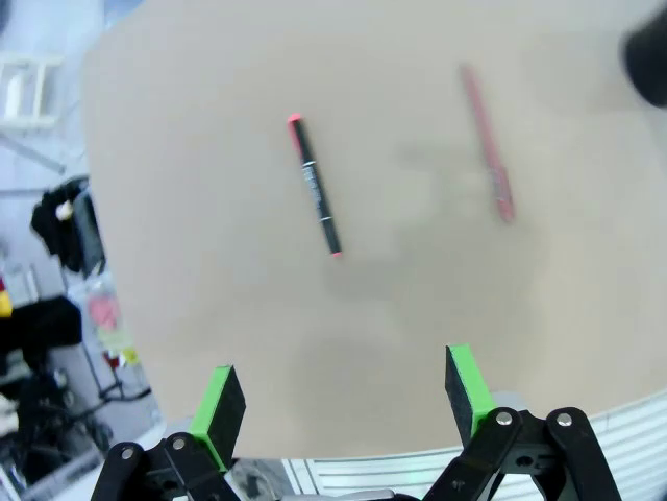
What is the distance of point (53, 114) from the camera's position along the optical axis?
1.642 m

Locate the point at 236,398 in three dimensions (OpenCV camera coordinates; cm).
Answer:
(-3.8, 5.1, 13.2)

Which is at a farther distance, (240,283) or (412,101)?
(240,283)

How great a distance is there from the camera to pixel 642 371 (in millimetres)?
282

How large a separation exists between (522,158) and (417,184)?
0.097m

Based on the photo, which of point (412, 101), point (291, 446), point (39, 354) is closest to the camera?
point (412, 101)

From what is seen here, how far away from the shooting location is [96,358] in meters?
1.573

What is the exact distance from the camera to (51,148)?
1680 millimetres

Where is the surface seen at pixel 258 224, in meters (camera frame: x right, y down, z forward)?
(-0.077, -0.035, 0.366)

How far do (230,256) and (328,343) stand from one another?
0.440ft

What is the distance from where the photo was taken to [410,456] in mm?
513

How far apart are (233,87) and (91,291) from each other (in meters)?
1.465

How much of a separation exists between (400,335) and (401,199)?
0.125 m

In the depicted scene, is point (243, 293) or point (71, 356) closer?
point (243, 293)

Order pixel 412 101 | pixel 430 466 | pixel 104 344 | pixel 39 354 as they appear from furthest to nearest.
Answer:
pixel 104 344 → pixel 39 354 → pixel 430 466 → pixel 412 101

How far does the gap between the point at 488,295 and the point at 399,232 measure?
0.323 ft

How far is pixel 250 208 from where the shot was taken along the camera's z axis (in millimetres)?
366

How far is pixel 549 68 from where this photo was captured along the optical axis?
0.269m

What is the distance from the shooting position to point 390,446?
1.208ft

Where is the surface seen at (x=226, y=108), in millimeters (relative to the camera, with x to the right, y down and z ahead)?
(-113, -156, 355)

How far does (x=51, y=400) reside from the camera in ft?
5.987

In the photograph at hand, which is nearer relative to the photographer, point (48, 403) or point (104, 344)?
point (104, 344)

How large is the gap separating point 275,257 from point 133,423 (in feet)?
6.451
